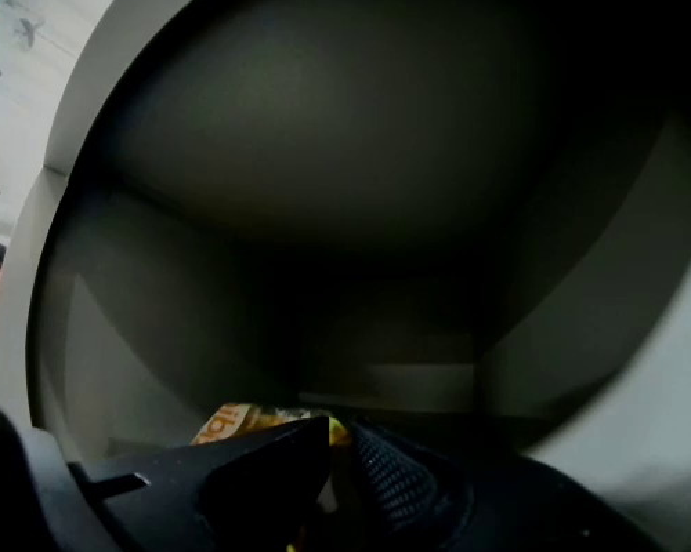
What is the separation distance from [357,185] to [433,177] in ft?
0.184

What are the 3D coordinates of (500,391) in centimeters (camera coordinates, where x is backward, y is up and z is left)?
(-18.4, -12.5, -18.0)

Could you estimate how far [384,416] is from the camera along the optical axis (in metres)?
0.291

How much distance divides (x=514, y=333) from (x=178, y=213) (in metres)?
0.349

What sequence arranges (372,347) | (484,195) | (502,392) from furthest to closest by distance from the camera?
(372,347) > (502,392) > (484,195)

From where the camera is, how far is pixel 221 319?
0.217 metres

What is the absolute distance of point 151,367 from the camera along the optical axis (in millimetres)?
128

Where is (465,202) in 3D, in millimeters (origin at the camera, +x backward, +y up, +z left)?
(-167, 66, -102)

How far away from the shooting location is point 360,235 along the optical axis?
23.0 centimetres

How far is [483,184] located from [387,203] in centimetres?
7.8

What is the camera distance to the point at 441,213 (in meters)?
0.186

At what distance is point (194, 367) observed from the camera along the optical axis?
170 millimetres

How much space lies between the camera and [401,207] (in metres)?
0.181

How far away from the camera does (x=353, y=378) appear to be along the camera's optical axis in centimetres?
33.1

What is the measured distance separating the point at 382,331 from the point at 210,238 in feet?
0.939

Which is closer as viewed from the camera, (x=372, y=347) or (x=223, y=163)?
(x=223, y=163)

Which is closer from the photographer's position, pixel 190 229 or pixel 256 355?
pixel 190 229

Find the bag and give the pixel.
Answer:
(231, 422)
